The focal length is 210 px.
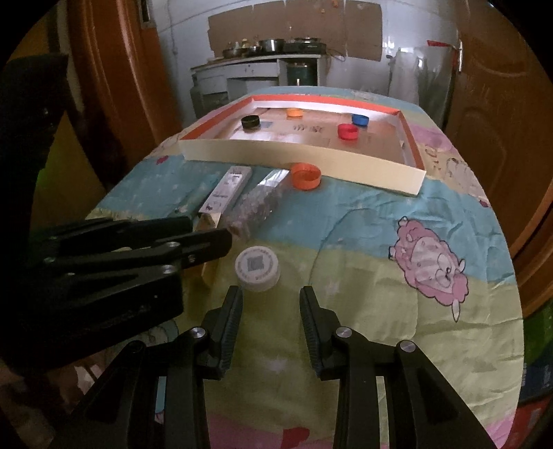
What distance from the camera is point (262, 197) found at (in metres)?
0.173

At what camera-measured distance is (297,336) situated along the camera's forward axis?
116mm

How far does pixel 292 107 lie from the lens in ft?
1.206

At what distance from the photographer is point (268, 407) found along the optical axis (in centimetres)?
9.0

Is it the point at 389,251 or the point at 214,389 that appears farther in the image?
the point at 389,251

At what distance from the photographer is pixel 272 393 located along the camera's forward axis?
95 millimetres

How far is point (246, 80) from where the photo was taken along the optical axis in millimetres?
1677

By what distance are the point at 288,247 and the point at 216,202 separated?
8.1 centimetres

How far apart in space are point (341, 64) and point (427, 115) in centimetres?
164.7

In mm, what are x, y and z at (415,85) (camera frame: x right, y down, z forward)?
(934, -985, 885)

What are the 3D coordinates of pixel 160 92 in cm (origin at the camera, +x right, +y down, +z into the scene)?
(-21.0, -27.0, 28.9)

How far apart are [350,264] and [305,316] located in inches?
2.55

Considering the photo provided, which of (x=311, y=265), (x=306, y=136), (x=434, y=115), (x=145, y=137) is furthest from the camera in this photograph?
(x=434, y=115)

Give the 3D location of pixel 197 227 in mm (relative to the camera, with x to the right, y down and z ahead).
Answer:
(-59, -7, 161)

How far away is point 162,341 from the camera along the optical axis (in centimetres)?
11.8

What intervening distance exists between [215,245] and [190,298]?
0.156 feet

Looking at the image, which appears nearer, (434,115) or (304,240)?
(304,240)

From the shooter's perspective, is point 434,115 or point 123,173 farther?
point 434,115

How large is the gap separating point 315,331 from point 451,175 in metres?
0.291

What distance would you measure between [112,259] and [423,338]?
0.175 m

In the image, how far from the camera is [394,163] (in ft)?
0.548

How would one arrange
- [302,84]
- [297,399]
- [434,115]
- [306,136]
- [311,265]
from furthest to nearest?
[302,84] > [434,115] > [306,136] > [311,265] > [297,399]

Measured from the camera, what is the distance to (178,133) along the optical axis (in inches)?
13.92
